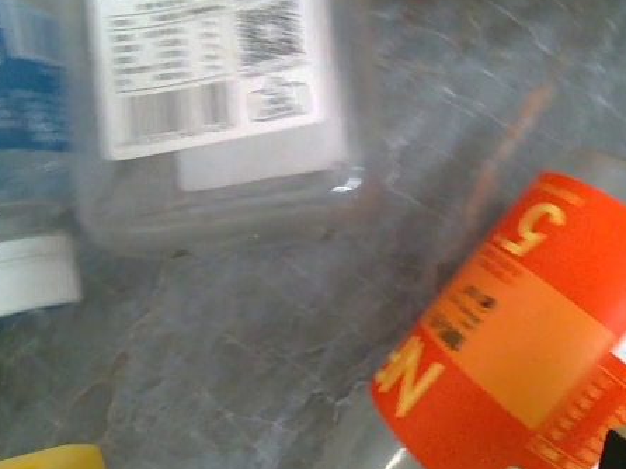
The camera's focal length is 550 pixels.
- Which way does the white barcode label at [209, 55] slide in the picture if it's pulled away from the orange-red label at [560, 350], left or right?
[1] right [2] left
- 2
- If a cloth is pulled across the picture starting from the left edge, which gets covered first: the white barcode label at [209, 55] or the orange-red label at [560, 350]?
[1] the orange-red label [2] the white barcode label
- 2
